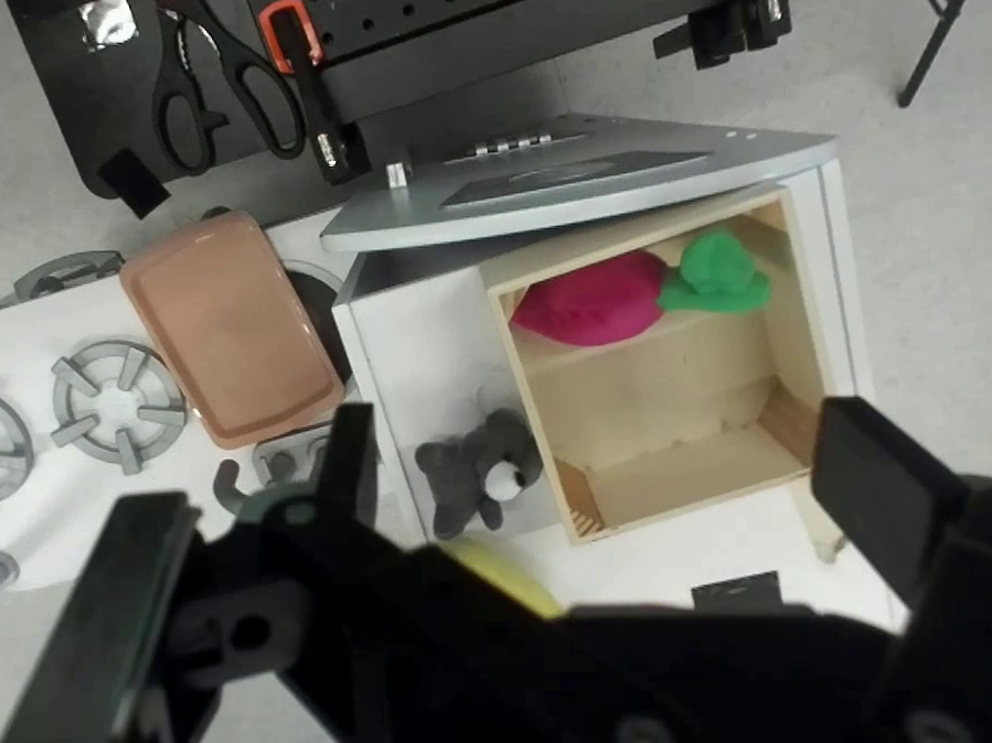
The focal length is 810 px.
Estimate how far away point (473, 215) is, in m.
0.361
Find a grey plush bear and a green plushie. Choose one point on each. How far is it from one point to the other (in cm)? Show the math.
Grey plush bear: pixel (481, 465), depth ≈ 40.7 cm
Green plushie: pixel (716, 283), depth ≈ 36.1 cm
Difference across the image ≈ 13.6 cm
Depth difference = 40.7 - 36.1 = 4.6 cm
Distance = sqrt(difference across the image^2 + depth difference^2) = sqrt(13.6^2 + 4.6^2) = 14.4 cm
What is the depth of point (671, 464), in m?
0.417
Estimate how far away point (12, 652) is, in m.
1.484
